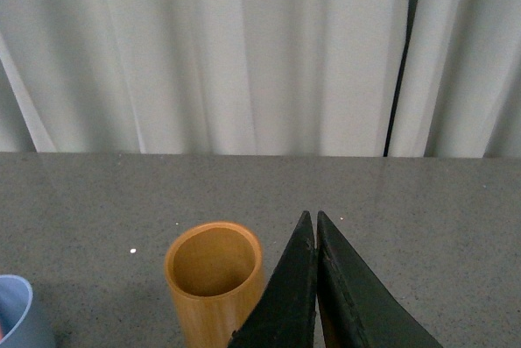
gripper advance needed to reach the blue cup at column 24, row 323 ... 0.077 meters
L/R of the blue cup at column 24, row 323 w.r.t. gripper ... Left
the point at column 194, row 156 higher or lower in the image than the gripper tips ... Higher
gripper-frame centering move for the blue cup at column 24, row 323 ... Left by 0.193 meters / down by 0.174 meters
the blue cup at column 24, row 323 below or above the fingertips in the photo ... Below
